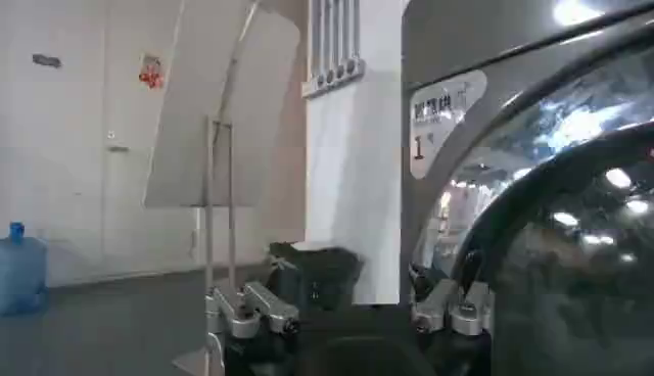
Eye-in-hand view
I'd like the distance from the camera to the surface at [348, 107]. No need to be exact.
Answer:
219 cm or so.
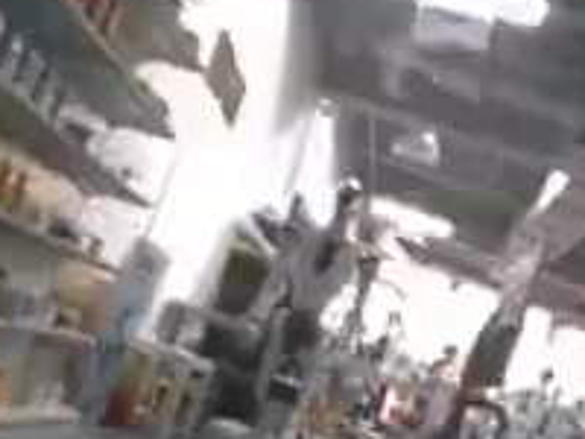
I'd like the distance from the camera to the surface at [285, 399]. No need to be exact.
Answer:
518 cm or so.
